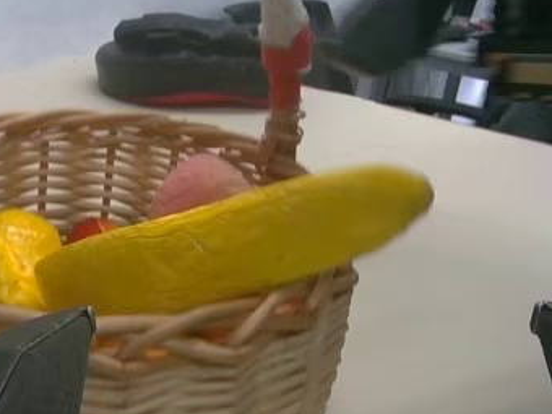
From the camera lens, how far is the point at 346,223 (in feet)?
0.626

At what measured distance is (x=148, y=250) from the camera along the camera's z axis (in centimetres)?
18.6

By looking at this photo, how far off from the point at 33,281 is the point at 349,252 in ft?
0.379

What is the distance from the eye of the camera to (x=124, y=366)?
17.0 cm

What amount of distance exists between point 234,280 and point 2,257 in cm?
9.6

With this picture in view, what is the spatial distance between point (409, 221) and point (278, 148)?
0.327ft

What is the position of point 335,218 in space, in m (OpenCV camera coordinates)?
(0.017, 0.004, 0.190)

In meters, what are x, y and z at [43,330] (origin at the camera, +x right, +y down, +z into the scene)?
(-0.031, 0.017, 0.083)

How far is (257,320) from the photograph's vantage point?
0.598 ft

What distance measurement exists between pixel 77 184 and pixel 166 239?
0.160 m

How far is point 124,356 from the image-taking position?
0.557 feet

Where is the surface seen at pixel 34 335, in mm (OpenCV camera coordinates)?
(-31, 17, 80)

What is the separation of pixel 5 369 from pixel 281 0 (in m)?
0.193

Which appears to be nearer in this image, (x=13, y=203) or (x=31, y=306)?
(x=31, y=306)

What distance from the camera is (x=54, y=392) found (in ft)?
0.260

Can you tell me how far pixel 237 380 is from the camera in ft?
0.620

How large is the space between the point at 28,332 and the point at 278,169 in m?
0.213

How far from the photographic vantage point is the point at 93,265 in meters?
0.192

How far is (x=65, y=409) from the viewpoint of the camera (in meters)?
0.083
